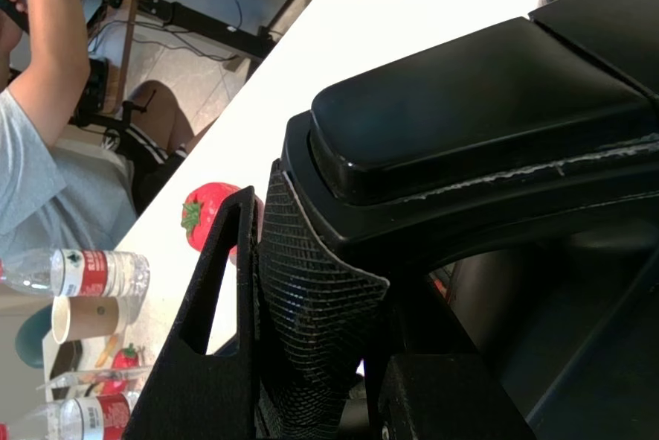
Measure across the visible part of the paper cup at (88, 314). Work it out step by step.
True size ≈ 9.9 cm
Opposite edges: (52, 321), (119, 310)
Size in the image = √((119 − 52)² + (321 − 310)²) = 68 px
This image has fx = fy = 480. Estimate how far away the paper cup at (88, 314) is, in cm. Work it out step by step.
Distance = focal length × true size / size in the image = 480 × 9.9 / 68 = 69.9 cm
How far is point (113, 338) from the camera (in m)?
0.76
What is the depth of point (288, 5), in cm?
173.6
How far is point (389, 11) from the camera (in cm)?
36.8
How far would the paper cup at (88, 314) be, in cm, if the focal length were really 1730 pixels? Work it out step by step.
Distance = focal length × true size / size in the image = 1730 × 9.9 / 68 = 251.9 cm
